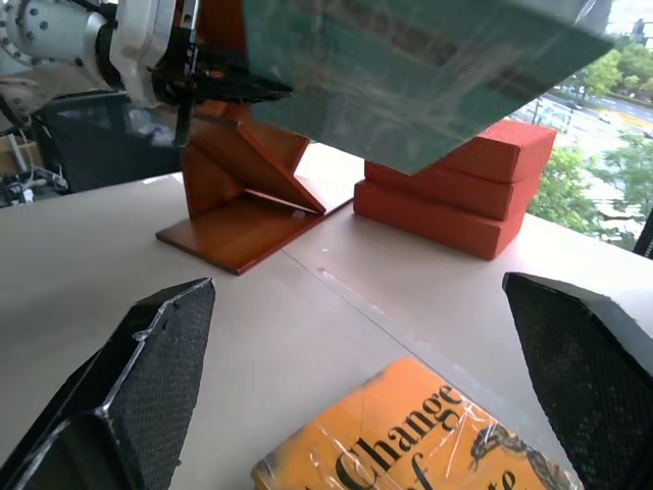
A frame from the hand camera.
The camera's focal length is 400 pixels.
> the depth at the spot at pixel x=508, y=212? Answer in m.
The spot at pixel x=508, y=212 sits about 0.473 metres away.
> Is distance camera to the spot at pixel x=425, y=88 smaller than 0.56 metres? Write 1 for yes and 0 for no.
1
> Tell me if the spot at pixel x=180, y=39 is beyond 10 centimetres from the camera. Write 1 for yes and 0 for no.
1
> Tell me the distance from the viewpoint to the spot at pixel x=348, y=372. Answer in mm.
Depth: 359 millimetres.
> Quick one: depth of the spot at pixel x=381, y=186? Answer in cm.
Depth: 57.4 centimetres.
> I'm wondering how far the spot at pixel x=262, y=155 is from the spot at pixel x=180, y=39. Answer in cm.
Estimated: 18.7 centimetres.
